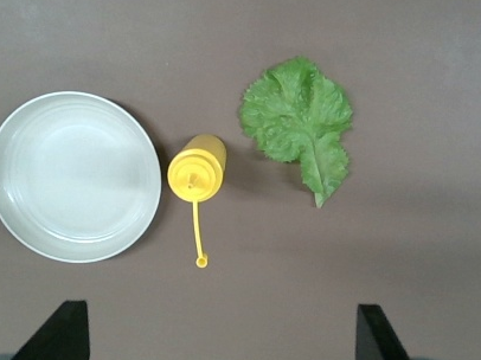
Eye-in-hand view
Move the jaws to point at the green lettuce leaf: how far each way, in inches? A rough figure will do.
right 2 in, up 2 in

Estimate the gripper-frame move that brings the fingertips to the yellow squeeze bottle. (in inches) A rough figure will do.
left 1 in, up 1 in, forward 9 in

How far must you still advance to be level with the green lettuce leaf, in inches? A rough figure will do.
14 in

